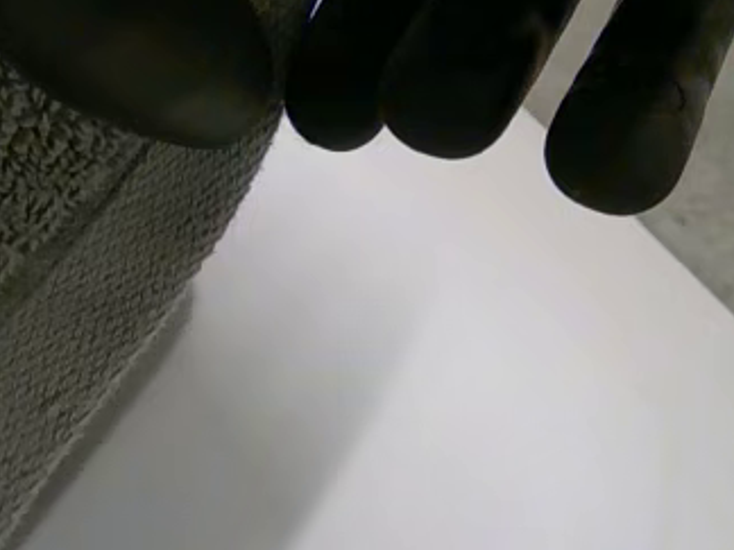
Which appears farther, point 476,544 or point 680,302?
point 680,302

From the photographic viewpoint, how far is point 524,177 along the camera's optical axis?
0.487m

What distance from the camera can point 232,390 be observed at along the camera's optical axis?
0.815 feet

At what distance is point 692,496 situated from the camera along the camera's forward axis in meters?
0.387

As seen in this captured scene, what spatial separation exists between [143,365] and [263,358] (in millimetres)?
41

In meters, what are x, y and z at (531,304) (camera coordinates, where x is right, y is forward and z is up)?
(0.072, 0.396, -0.012)

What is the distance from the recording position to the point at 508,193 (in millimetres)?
459

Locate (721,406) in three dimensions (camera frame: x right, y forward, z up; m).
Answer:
(0.181, 0.468, -0.067)

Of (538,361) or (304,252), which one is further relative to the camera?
(538,361)

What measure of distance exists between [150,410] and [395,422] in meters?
0.087

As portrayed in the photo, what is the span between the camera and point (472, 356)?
1.105 ft

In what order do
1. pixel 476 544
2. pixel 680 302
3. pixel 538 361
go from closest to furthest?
1. pixel 476 544
2. pixel 538 361
3. pixel 680 302

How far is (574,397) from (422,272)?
0.269 ft

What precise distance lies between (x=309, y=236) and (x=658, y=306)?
254 millimetres

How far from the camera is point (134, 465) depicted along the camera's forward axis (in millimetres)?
214

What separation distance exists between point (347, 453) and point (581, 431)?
0.131 meters

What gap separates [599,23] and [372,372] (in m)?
0.333

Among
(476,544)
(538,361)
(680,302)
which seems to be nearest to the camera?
(476,544)

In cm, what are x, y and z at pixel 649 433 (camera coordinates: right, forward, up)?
(12.2, 39.5, -6.8)

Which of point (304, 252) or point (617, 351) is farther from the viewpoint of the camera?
point (617, 351)

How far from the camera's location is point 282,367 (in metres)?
0.266

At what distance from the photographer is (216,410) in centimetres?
24.0

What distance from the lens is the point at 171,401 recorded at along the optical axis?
9.15 inches
